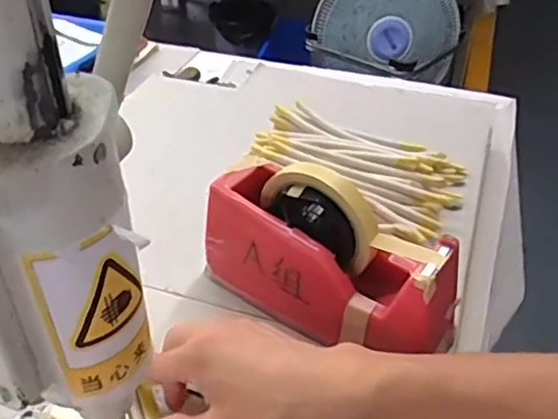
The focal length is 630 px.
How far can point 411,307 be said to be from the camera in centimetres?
42.8

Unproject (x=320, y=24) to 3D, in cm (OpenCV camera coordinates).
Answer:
(11.2, -50.3, 170.8)

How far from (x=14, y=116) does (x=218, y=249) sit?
311mm

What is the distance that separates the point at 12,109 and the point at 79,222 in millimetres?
47

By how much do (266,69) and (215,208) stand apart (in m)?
0.431

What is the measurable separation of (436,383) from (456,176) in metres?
0.315

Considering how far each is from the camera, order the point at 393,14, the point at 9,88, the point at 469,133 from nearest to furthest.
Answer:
the point at 9,88
the point at 469,133
the point at 393,14

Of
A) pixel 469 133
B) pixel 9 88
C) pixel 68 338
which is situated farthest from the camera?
pixel 469 133

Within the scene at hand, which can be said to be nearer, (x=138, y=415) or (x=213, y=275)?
(x=138, y=415)

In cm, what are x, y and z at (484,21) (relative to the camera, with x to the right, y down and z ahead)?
(65.4, -59.6, 201.3)

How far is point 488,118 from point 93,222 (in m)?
0.641

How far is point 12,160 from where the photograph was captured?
0.203 meters

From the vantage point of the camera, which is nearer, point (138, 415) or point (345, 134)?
point (138, 415)

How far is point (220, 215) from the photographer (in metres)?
0.491

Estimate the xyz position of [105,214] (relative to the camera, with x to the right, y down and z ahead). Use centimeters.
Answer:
(-6.5, 0.2, 23.3)

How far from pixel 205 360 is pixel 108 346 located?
0.118 meters

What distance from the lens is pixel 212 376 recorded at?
37.4 cm

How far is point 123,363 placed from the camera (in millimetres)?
279

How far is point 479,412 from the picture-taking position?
0.372m

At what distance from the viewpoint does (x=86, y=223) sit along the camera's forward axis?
0.750ft

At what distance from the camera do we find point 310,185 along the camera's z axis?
455 mm

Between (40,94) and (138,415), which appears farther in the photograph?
(138,415)

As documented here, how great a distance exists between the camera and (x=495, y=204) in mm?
727
